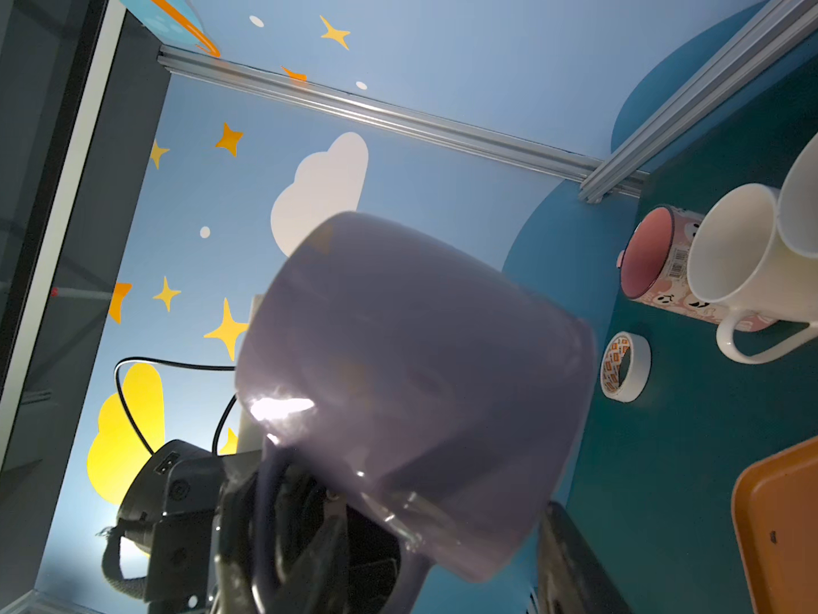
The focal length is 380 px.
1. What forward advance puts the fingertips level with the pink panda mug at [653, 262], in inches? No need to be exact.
10 in.
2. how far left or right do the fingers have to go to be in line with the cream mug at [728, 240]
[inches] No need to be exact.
9 in right.
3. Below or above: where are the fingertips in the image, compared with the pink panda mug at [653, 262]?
Below.
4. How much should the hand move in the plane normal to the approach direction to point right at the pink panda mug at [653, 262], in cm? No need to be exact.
21 cm right, 3 cm down.
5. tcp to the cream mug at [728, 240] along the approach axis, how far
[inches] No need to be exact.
9 in.
